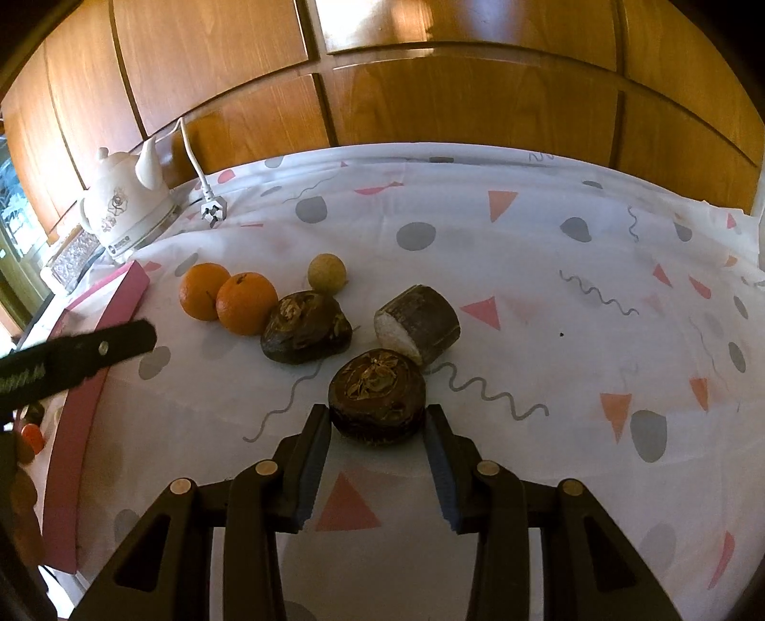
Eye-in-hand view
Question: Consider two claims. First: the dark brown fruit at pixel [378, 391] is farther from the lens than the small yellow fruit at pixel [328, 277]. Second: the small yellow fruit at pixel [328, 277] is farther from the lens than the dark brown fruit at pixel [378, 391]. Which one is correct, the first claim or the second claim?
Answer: the second claim

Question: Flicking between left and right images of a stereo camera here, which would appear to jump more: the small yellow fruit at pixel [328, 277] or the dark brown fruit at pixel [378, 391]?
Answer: the dark brown fruit

